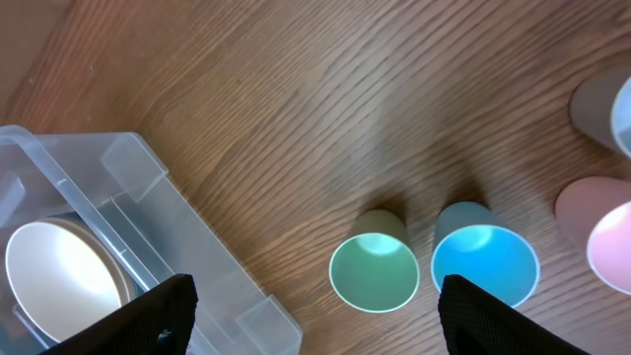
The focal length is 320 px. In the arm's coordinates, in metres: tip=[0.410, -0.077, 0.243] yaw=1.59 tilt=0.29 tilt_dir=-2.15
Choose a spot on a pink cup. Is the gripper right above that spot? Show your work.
Pink cup: at (593, 208)
Going straight down, the gripper lands at: (373, 148)
Offset right in the picture ≈ 0.166 m
Offset up in the picture ≈ -0.024 m
Picture right, in the arm's axes = (cos(yaw), sin(yaw)) = (cos(1.59), sin(1.59)) = (-0.019, 1.000)
Picture up, in the arm's axes = (-sin(yaw), cos(yaw)) = (-1.000, -0.019)
Move = offset right × picture right + offset up × picture up = 0.166 × (-0.019, 1.000) + (-0.024) × (-1.000, -0.019) = (0.021, 0.166) m
New position = tip + move = (0.410, -0.077) + (0.021, 0.166) = (0.431, 0.089) m
Distance to move = √(0.021² + 0.166²) = 0.167 m
Lined up (within 0.02 m)? 0.167 ≥ 0.02, so no
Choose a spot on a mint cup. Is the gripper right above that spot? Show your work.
Mint cup: at (373, 267)
Going straight down, the gripper lands at: (373, 148)
Offset right in the picture ≈ 0.008 m
Offset up in the picture ≈ -0.119 m
Picture right, in the arm's axes = (cos(yaw), sin(yaw)) = (cos(1.59), sin(1.59)) = (-0.019, 1.000)
Picture up, in the arm's axes = (-sin(yaw), cos(yaw)) = (-1.000, -0.019)
Move = offset right × picture right + offset up × picture up = 0.008 × (-0.019, 1.000) + (-0.119) × (-1.000, -0.019) = (0.119, 0.010) m
New position = tip + move = (0.410, -0.077) + (0.119, 0.010) = (0.529, -0.067) m
Distance to move = √(0.119² + 0.010²) = 0.119 m
Lined up (within 0.02 m)? 0.119 ≥ 0.02, so no
